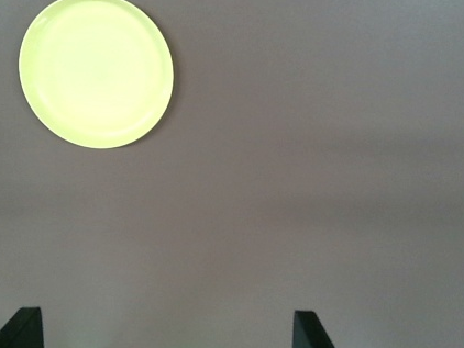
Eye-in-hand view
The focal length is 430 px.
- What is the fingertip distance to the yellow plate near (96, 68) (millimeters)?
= 420
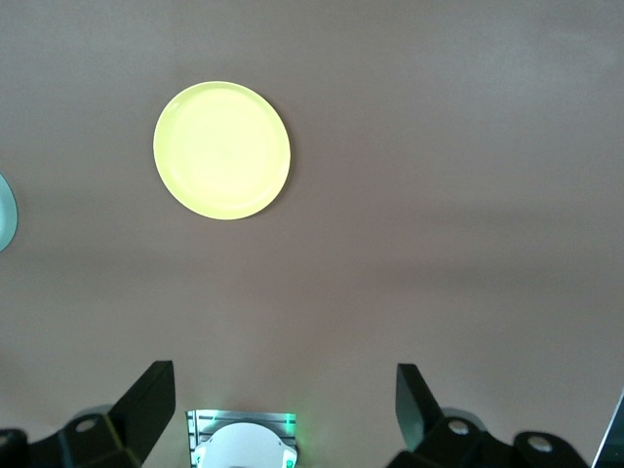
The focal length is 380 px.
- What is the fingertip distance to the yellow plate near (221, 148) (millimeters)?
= 420
